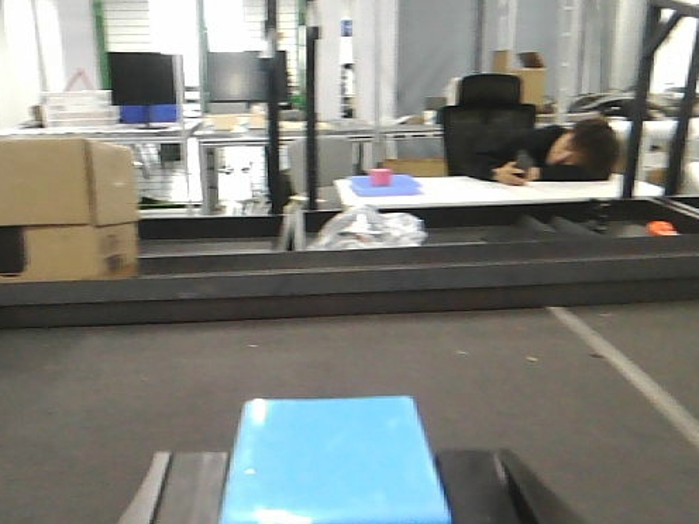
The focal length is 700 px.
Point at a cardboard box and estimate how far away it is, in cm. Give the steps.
Position in the image: (40, 209)
Edges: (6, 140), (9, 279)
Apparent size = √((9 - 6)² + (279 - 140)²) = 139 px
Physical size ≈ 21.2 cm
Distance = focal length × physical size / apparent size = 700 × 21.2 / 139 = 106.8 cm
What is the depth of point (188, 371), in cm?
92.6
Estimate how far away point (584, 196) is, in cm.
221.2
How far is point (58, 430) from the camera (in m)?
0.787
